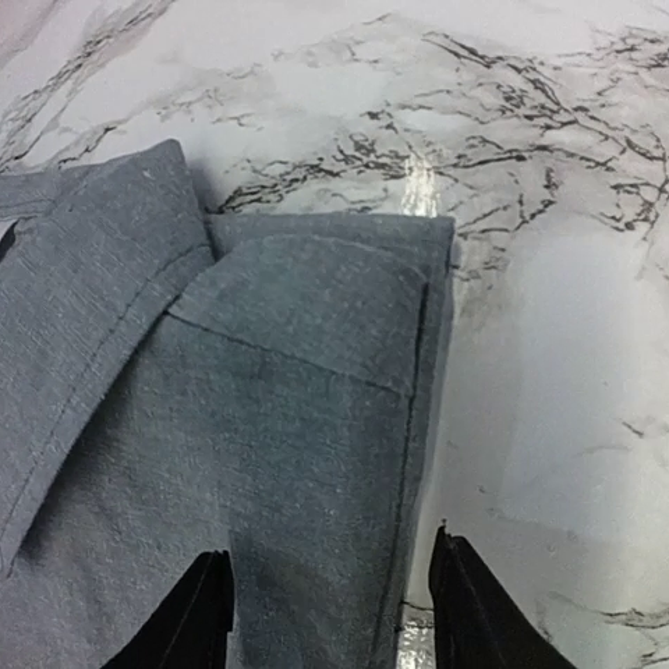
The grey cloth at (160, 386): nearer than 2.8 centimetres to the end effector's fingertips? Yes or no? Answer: no
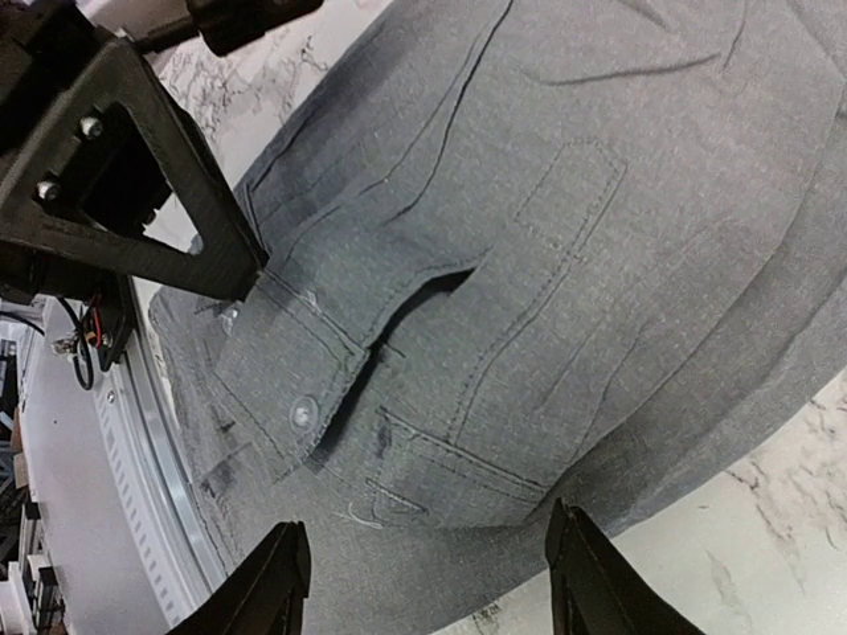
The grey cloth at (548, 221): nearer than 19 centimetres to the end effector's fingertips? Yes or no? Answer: yes
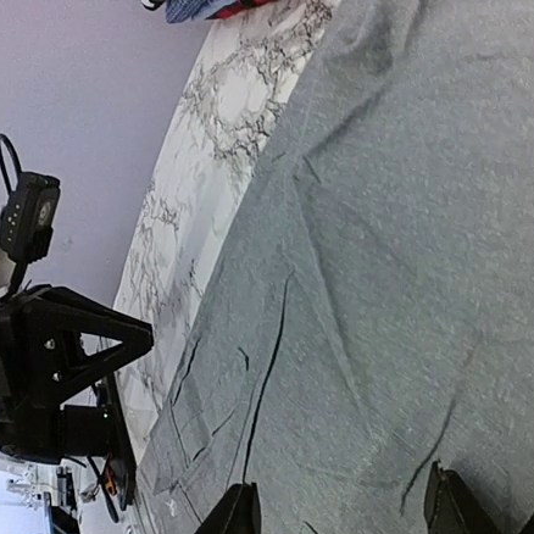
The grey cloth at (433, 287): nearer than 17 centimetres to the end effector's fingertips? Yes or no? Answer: yes
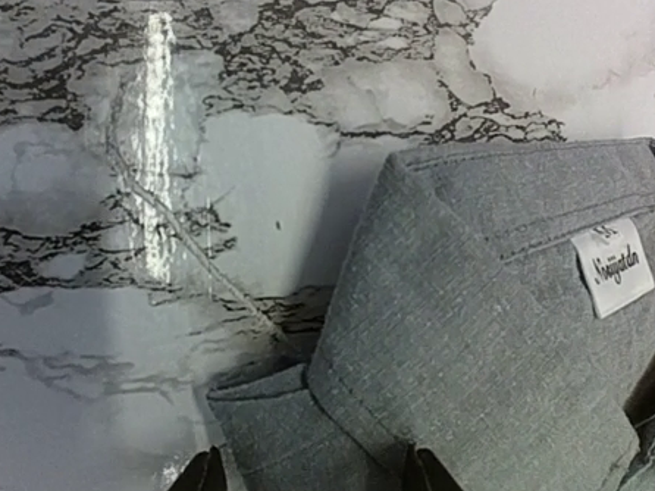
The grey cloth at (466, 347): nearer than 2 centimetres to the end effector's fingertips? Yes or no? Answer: no
